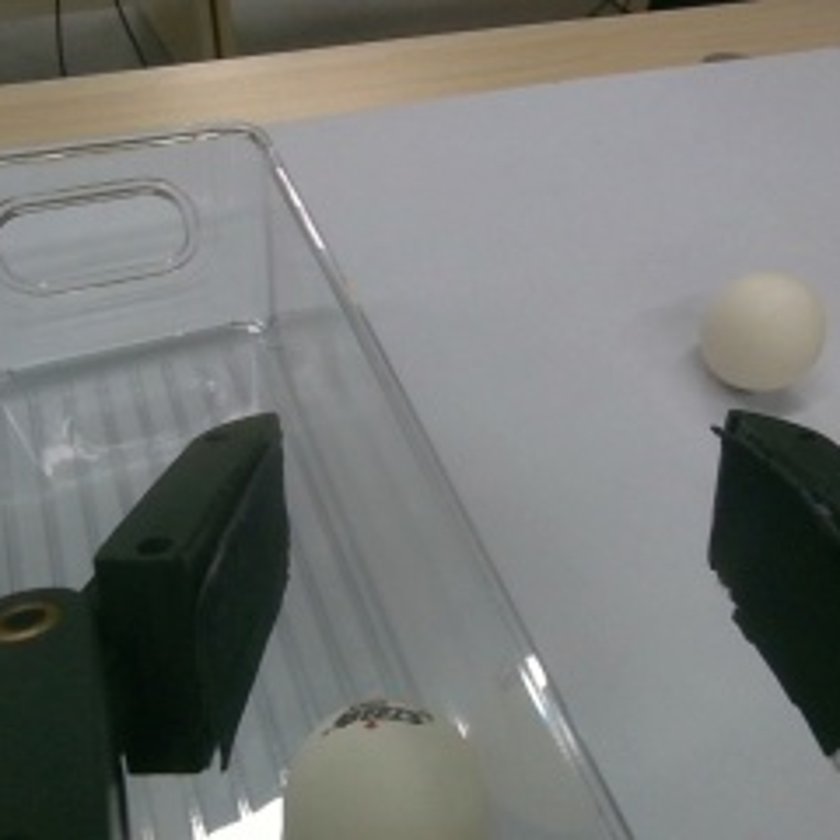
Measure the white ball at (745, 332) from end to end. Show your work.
Real size ≈ 3.8 cm
Opposite edges: (701, 332), (824, 332)
Size in pixels = 824 − 701 = 123 px
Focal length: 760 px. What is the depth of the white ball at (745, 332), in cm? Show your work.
Distance = focal length × real size ÷ size in pixels = 760 × 3.8 ÷ 123 = 23.5 cm
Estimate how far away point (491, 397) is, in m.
0.25
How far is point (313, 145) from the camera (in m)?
0.33
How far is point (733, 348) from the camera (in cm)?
24.7
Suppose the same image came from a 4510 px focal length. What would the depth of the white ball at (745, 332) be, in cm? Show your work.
Distance = focal length × real size ÷ size in pixels = 4510 × 3.8 ÷ 123 = 139.3 cm
